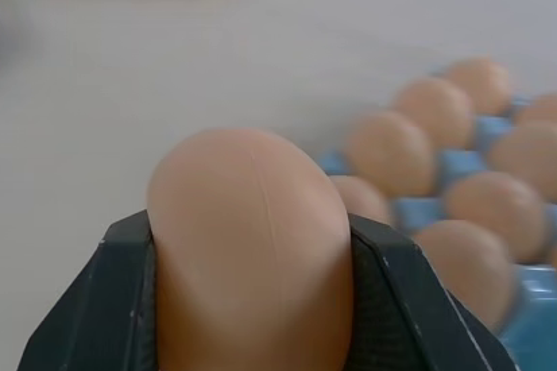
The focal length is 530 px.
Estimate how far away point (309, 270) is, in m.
0.080
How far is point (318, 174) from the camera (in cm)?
9.2
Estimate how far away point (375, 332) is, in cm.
7.4
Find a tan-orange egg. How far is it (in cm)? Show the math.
Position in the image: (490, 198)
Opposite edges: (460, 181), (546, 239)
Size in the image = sqrt((546 - 460)^2 + (239 - 181)^2) = 104 px
True size: about 4.0 cm
Distance = focal length * true size / size in the image = 530 * 4.0 / 104 = 20.4 cm
